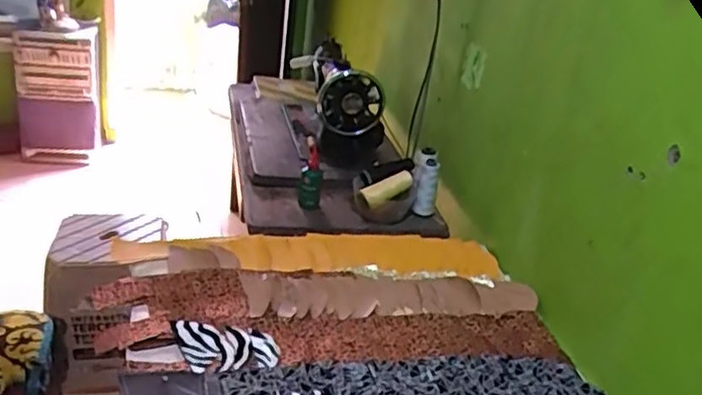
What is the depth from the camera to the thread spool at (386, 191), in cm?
124.4
